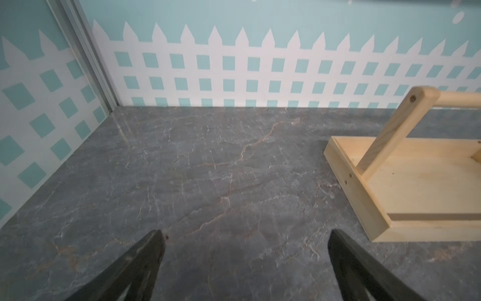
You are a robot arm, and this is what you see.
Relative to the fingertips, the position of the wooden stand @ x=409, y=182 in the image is higher.
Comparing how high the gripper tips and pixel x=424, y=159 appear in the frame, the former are lower.
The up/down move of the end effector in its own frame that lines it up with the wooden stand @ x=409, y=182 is 8.5cm down.
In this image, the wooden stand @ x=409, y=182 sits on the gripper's right.
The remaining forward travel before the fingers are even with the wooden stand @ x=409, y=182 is 15.5cm.
